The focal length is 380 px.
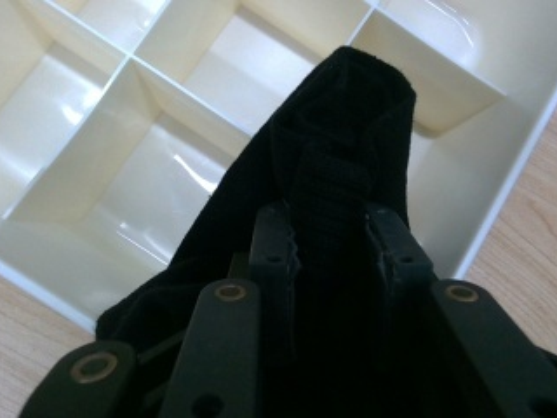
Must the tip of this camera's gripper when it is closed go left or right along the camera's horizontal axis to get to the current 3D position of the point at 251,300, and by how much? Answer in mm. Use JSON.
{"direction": "left", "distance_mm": 17}

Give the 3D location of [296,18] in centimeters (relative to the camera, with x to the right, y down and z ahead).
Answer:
(0.8, -8.2, 16.2)

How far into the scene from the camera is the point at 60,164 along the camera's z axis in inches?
4.71

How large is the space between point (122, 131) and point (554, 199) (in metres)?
0.201

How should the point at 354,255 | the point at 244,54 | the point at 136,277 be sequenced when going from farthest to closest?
the point at 244,54, the point at 136,277, the point at 354,255

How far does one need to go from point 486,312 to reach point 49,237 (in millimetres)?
128

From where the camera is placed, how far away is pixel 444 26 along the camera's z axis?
18.6cm

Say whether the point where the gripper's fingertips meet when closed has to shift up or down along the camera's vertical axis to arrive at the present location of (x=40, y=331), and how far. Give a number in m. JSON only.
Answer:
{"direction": "down", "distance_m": 0.044}

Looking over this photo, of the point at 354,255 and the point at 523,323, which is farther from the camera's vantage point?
the point at 523,323

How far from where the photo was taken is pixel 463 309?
6.3 cm

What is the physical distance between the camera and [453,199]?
0.127 m

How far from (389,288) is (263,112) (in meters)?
0.119

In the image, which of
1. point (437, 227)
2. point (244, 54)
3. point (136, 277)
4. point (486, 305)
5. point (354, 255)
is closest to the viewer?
point (486, 305)

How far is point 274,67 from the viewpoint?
17.6 cm

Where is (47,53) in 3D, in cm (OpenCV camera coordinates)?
(-10.0, -6.8, 16.6)

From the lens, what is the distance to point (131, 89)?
132 millimetres

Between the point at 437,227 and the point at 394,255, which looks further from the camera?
the point at 437,227

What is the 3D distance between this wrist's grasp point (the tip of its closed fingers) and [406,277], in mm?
42

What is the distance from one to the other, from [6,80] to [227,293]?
0.490ft

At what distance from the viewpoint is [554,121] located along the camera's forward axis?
0.613ft

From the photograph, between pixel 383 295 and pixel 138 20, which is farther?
pixel 138 20

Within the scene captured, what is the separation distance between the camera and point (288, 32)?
0.176 m

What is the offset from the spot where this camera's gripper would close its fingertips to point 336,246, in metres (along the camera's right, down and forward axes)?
(0.002, 0.003, -0.022)

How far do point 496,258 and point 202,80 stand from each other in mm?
161

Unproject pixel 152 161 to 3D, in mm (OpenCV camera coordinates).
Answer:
(-55, -21, 166)

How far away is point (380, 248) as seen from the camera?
82mm

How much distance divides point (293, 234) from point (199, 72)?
117 mm
